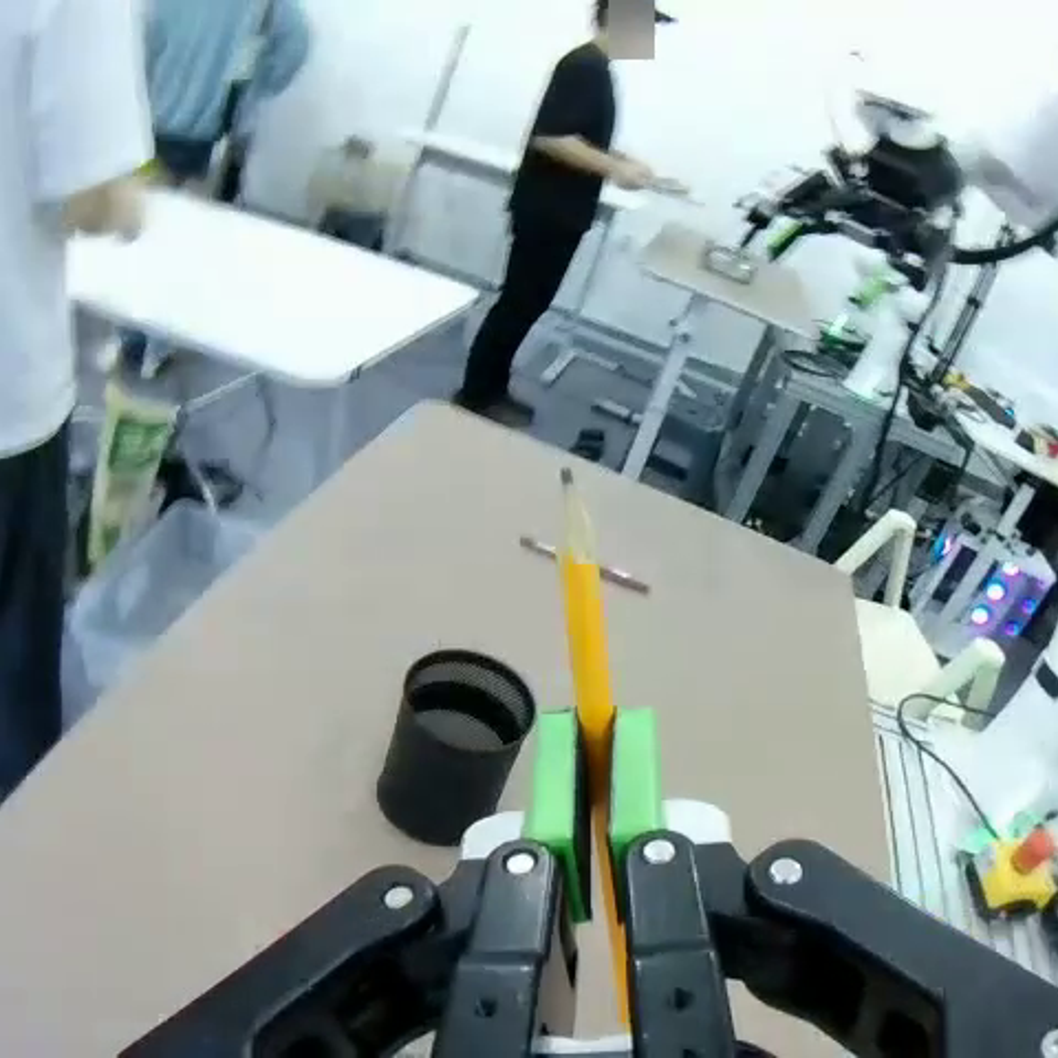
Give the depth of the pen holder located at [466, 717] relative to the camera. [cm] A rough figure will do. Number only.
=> 51
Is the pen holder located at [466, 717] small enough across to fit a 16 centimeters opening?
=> Yes.
